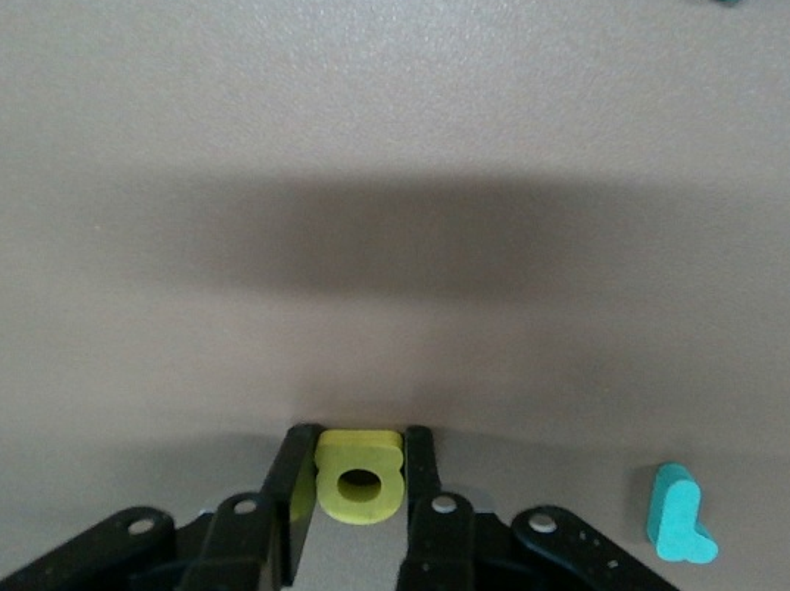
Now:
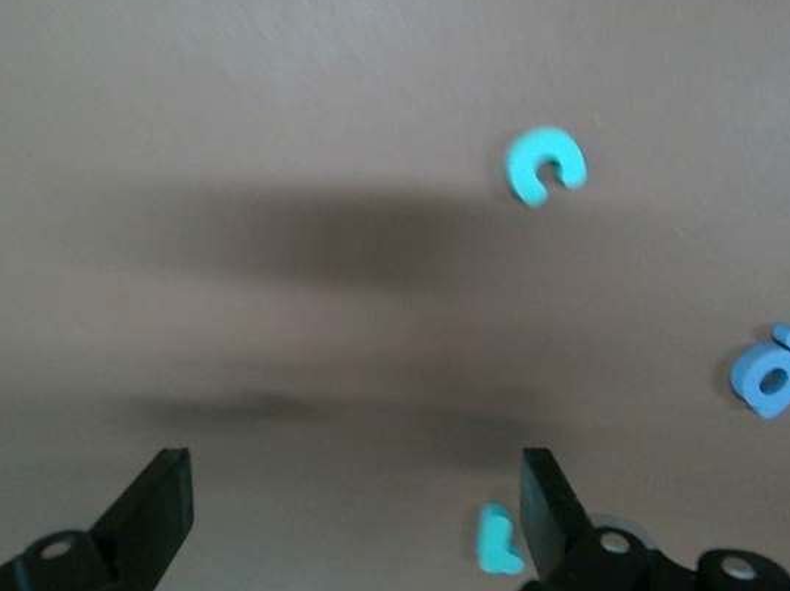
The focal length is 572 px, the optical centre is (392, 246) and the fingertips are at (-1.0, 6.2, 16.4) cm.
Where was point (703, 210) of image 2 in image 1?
out of view
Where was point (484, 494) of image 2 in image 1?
[657, 451]
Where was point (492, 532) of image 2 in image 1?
[671, 507]
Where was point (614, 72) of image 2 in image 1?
out of view
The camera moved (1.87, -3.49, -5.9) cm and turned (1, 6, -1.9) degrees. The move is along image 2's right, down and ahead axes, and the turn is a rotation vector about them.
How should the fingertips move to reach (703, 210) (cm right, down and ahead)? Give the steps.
Match in image 1: out of view, so can't triangulate
Depth by eye ≈ 20.0 cm
Right of the camera = (x - centre x) * depth / focal length = (703 - 392) * 20.0 / 572 = 10.9 cm
Down from the camera = (y - centre y) * depth / focal length = (210 - 246) * 20.0 / 572 = -1.3 cm
From the fingertips = (right, down, depth) - fingertips = (10.9, -1.3, 20.0) - (-1.0, 6.2, 16.4) = (11.9, -7.5, 3.6) cm
Between the fingers? no
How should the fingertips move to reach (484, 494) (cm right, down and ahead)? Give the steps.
Match in image 1: (657, 451)
Lens distortion: small
Corrected for the turn = (657, 451) rotated by (-1, -6, 1.9) degrees = (582, 461)
Shift in x = 582 - 484 = 98 px
Pixels from centre = 582 - 392 = 190 px
Depth = (focal length * move right - pixels from centre * move ahead) / shift = (572 * 1.87 - 190 * (-5.9)) / 98 = (1069.64 - (-1121)) / 98 = 2190.64 / 98 = 22.4 cm
Right of the camera = (x - centre x) * depth / focal length = (484 - 392) * 22.4 / 572 = 3.6 cm
Down from the camera = (y - centre y) * depth / focal length = (494 - 246) * 22.4 / 572 = 9.7 cm
From the fingertips = (right, down, depth) - fingertips = (3.6, 9.7, 22.4) - (-1.0, 6.2, 16.4) = (4.6, 3.5, 6.0) cm
Between the fingers? no
